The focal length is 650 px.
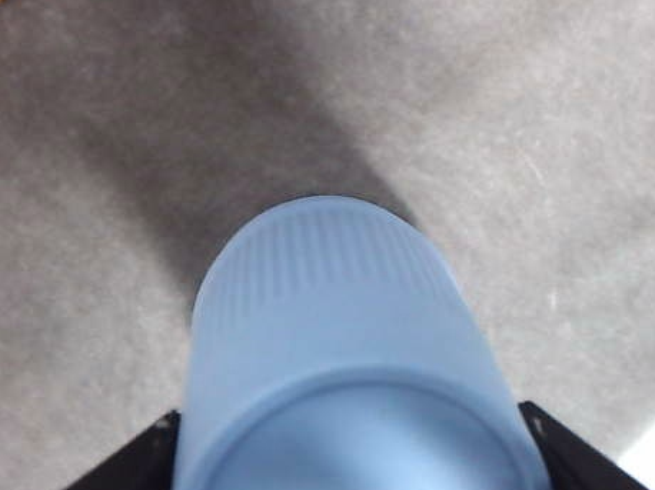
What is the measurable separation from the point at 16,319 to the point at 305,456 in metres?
0.155

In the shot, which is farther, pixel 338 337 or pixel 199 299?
pixel 199 299

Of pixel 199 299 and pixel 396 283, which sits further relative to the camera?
pixel 199 299

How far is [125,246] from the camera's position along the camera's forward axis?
0.211 metres

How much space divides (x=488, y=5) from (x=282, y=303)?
139 millimetres

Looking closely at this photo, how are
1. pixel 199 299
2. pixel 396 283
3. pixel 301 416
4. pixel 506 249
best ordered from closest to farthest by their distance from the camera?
pixel 301 416 → pixel 396 283 → pixel 199 299 → pixel 506 249

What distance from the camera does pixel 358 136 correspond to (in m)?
0.212

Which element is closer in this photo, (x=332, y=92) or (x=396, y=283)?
(x=396, y=283)

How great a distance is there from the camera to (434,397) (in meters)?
0.090

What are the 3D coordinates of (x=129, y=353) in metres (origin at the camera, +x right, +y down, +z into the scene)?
(-0.065, 0.036, 0.216)

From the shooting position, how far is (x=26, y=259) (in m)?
0.209

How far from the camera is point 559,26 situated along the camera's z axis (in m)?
0.212

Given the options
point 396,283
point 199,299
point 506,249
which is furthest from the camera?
point 506,249

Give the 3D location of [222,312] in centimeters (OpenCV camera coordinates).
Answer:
(-2.3, 1.4, 14.0)

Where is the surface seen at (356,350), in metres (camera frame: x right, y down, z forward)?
(0.004, 0.016, 0.094)

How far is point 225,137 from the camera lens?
20.9 centimetres

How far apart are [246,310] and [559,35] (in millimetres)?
150

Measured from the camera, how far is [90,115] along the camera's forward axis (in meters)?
0.204

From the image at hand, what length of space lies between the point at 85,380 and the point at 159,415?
0.087 feet

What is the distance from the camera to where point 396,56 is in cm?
20.9

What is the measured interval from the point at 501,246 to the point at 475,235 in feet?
0.033

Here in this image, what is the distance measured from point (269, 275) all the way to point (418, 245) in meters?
0.079

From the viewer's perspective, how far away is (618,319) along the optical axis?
0.750 feet
